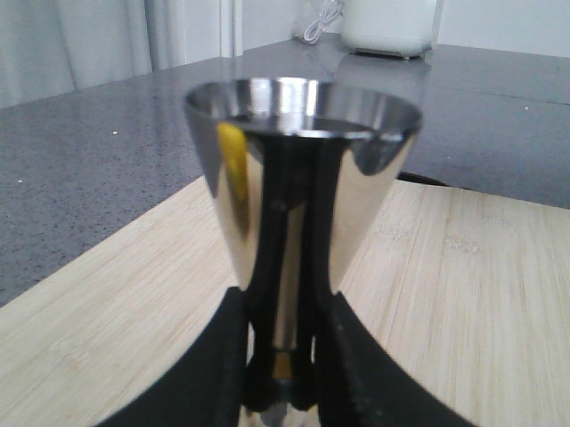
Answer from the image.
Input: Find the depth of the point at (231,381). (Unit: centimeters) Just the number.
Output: 7.2
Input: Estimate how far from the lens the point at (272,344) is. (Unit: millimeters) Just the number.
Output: 88
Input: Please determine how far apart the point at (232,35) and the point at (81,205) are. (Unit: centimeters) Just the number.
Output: 66.7
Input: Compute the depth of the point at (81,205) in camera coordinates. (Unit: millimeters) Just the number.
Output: 322
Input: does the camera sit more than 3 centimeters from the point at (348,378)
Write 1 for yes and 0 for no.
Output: 1
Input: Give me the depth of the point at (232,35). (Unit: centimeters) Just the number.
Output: 89.8
